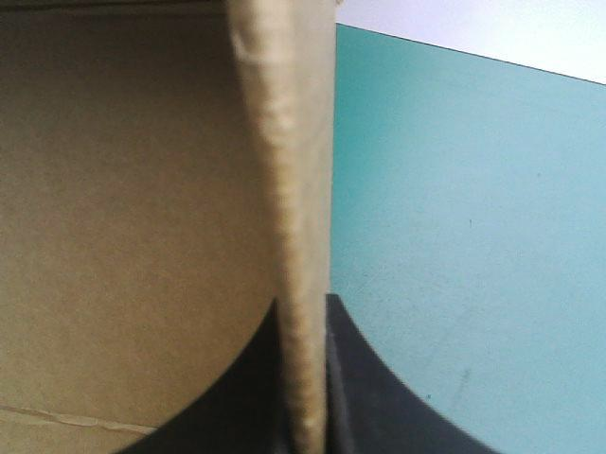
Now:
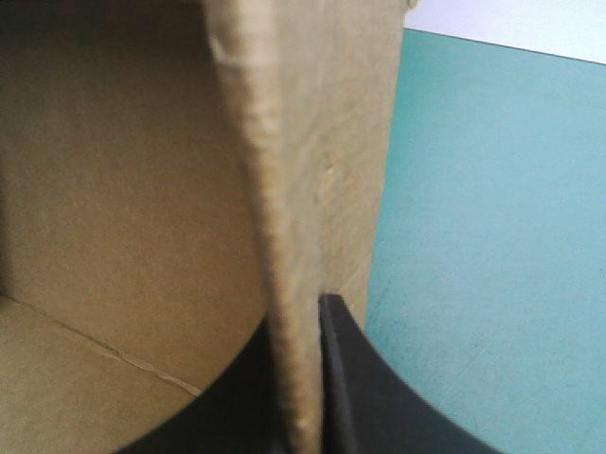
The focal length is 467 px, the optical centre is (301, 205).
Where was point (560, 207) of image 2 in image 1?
[436, 169]
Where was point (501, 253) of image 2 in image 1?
[387, 204]
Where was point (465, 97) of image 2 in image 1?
[374, 82]
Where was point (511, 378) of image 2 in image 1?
[382, 295]
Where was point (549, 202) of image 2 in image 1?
[429, 165]
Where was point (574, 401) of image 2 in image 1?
[427, 312]
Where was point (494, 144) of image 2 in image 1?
[393, 119]
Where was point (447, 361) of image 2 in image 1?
[335, 284]
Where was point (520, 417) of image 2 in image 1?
[385, 323]
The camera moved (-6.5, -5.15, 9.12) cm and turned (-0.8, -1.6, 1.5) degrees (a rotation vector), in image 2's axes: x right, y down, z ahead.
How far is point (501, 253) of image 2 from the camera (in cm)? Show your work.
In image 1: (387, 204)
Lens distortion: small
Without the rotation = (387, 204) rotated by (0.8, 1.6, -1.5) degrees = (400, 195)
Disparity in x = 400 - 501 = -101 px
Pixels from centre = 400 - 301 = 99 px
Depth = (focal length · move right - pixels from centre · move ahead) / disparity = (467 · (-6.5) - 99 · 9.12) / (-101) = (-3035.5 - 902.88) / (-101) = -3938.38 / (-101) = 39.0 cm
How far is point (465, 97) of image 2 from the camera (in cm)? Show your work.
In image 1: (374, 82)
Lens distortion: small
Without the rotation = (374, 82) rotated by (0.8, 1.6, -1.5) degrees = (384, 72)
Disparity in x = 384 - 465 = -81 px
Pixels from centre = 384 - 301 = 83 px
Depth = (focal length · move right - pixels from centre · move ahead) / disparity = (467 · (-6.5) - 83 · 9.12) / (-81) = (-3035.5 - 756.96) / (-81) = -3792.46 / (-81) = 46.8 cm
